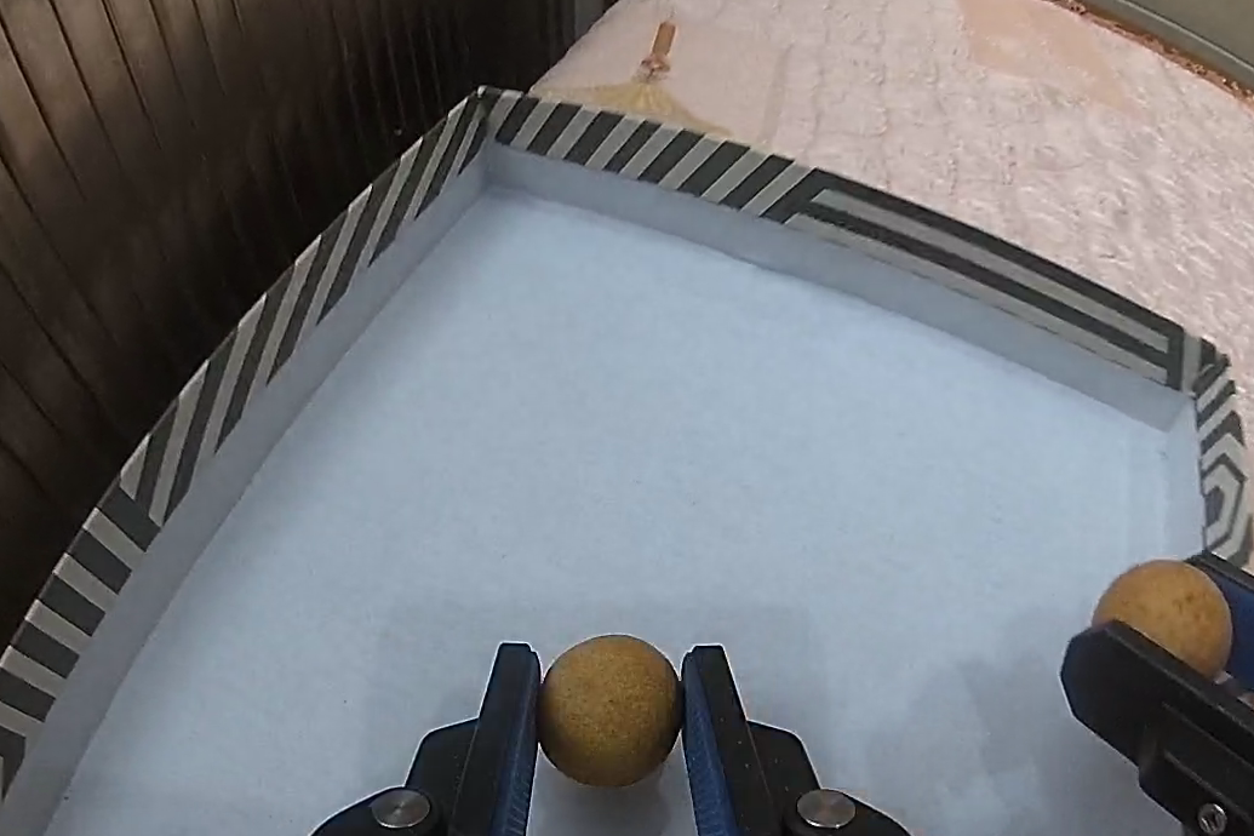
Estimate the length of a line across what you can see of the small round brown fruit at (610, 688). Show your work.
Physical span ≈ 2.4 cm
Opposite edges: (610, 635), (610, 788)
Span in the image = 788 - 635 = 153 px
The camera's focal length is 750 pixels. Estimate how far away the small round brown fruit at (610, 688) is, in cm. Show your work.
Depth = focal length × physical span / span in the image = 750 × 2.4 / 153 = 11.8 cm
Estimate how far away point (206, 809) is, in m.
0.125
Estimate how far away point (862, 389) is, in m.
0.179
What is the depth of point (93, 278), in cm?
23.7
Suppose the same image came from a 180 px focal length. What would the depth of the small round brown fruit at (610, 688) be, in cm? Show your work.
Depth = focal length × physical span / span in the image = 180 × 2.4 / 153 = 2.8 cm
